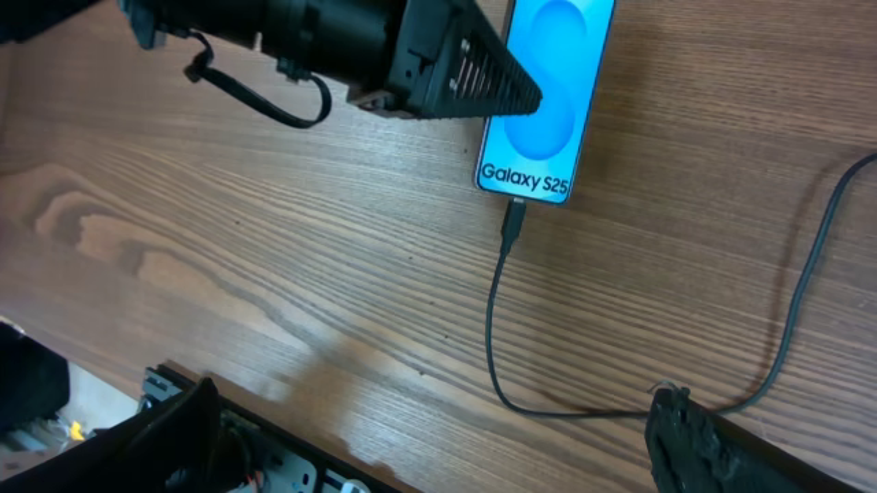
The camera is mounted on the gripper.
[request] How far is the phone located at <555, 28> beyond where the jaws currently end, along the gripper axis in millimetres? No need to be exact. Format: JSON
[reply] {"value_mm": 235}
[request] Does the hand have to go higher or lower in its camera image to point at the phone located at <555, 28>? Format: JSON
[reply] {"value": "up"}
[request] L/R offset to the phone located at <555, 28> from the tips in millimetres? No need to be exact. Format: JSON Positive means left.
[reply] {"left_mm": -74}
